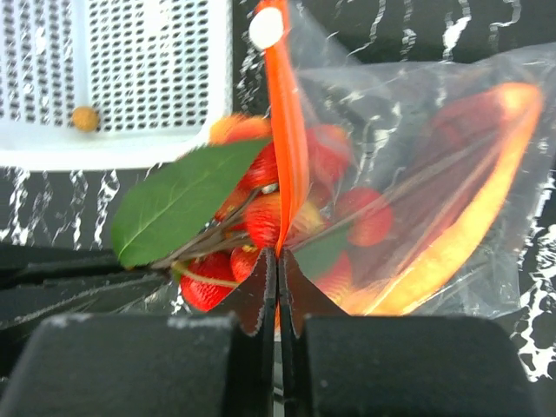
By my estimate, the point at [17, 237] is 45.4 cm from the camera.
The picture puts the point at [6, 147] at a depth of 32.7 cm.
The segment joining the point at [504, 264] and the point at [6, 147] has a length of 47.9 cm.
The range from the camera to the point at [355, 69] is 32.2 cm.
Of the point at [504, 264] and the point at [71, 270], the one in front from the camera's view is the point at [71, 270].
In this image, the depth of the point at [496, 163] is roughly 29.1 cm.
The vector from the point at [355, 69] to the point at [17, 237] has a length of 47.8 cm.
